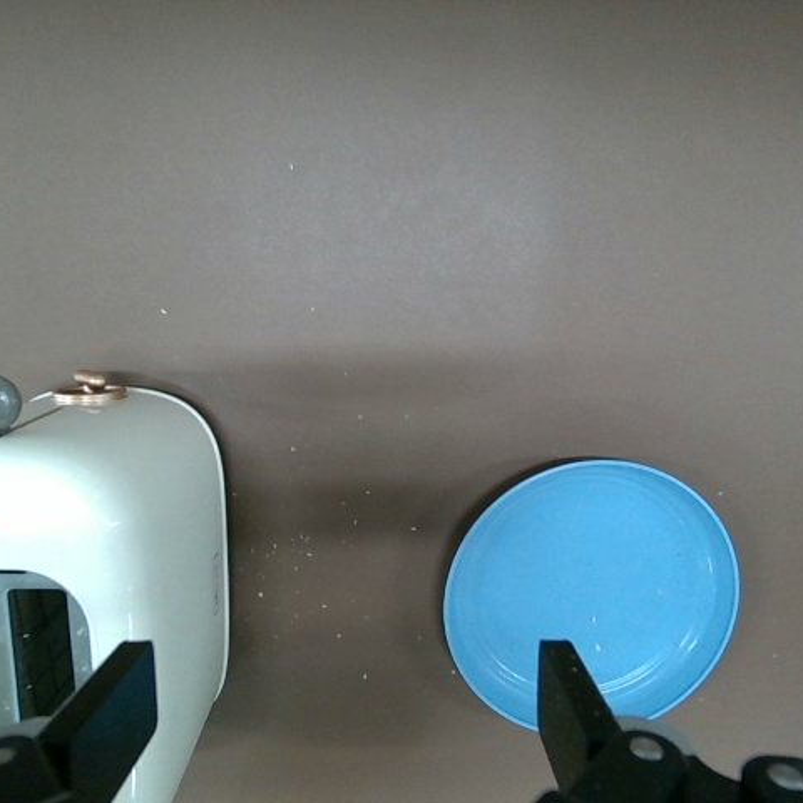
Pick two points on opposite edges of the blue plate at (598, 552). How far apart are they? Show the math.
Physical span: about 20.0 cm
Edge pixels: (443, 603), (738, 578)
Span in pixels = sqrt((738 - 443)^2 + (603 - 578)^2) = 296 px
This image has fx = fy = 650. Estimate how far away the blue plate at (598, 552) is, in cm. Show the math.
Distance from the camera = focal length * physical span / span in pixels = 650 * 20.0 / 296 = 43.9 cm
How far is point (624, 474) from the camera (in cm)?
42.5
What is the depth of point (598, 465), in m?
0.422
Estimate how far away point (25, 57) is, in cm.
38.0
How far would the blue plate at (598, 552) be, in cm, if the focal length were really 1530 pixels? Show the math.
Distance from the camera = focal length * physical span / span in pixels = 1530 * 20.0 / 296 = 103.4 cm
